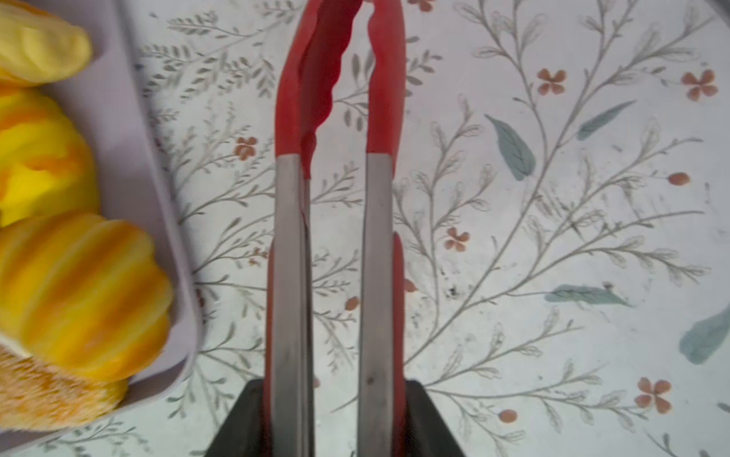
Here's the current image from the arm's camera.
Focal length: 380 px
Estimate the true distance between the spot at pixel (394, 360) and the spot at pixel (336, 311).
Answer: 127 mm
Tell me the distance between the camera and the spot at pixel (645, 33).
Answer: 188 mm
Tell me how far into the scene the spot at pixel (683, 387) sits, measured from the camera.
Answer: 186 mm
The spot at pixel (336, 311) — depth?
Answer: 208 mm
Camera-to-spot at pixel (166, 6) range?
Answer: 224 mm
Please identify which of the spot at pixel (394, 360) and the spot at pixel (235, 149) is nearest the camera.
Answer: The spot at pixel (394, 360)
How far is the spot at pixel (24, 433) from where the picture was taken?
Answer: 229 mm
